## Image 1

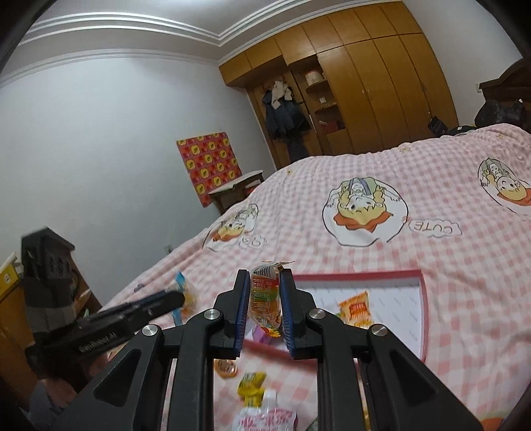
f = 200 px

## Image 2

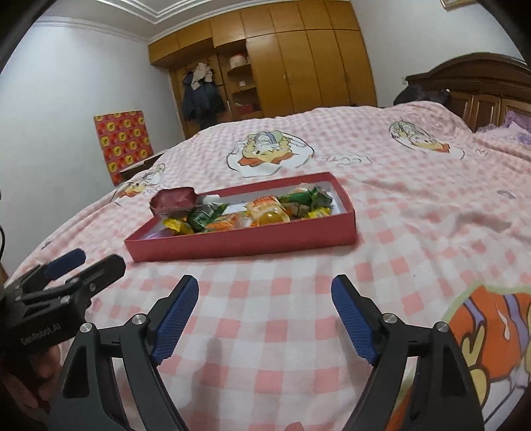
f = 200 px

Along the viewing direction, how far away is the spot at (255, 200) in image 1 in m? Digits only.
0.96
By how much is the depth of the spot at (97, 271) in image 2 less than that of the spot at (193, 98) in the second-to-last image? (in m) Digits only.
2.01
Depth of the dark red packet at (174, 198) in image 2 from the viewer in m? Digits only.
0.24
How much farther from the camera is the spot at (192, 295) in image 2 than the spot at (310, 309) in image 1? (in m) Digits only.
0.03
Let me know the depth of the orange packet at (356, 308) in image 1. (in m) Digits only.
0.26
